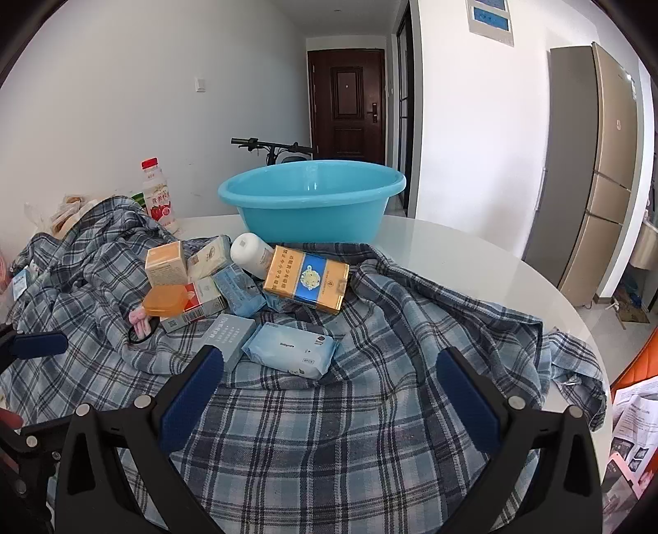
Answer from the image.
Work out how far the spot at 330,314 is from the camera's viewpoint. Round it.
around 29 centimeters
Can you tell how far the spot at 256,104 is from the camera? Round it.
around 173 centimeters
Report the depth value at the spot at 198,87. Round it.
around 99 centimeters
Looking at this photo, what's the depth of the spot at 219,105? Round it.
around 125 centimeters
Depth check: which is nearer the camera, the spot at 135,196 or the spot at 499,131?
the spot at 135,196
Measure the straight-line distance from the spot at 449,378 to the spot at 499,131. Round it.
around 171 centimeters
The spot at 256,104 is how far from the spot at 135,196? Round it.
around 166 centimeters
Depth to the spot at 449,378, please. Round it.
around 9 centimeters
